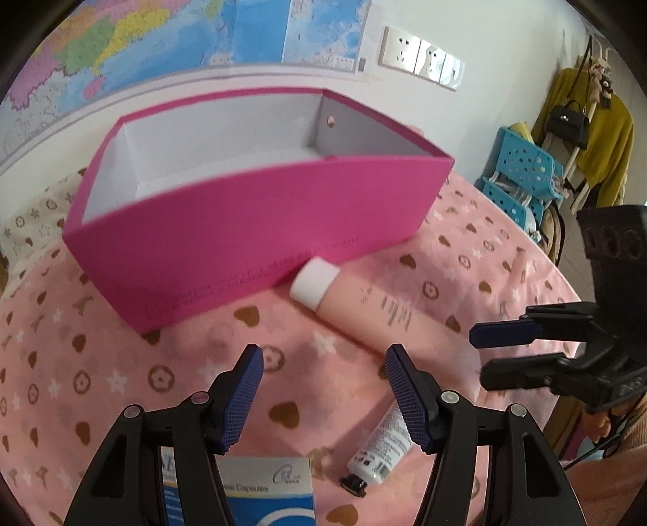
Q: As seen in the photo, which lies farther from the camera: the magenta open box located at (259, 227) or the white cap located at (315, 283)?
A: white cap
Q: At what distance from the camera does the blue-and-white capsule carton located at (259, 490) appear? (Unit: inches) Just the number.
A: 3.3
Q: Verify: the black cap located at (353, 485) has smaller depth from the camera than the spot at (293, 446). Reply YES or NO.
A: YES.
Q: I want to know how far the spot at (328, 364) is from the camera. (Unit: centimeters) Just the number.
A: 15.6
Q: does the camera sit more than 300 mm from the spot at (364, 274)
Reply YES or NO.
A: NO.
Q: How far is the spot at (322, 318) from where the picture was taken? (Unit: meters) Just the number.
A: 0.168
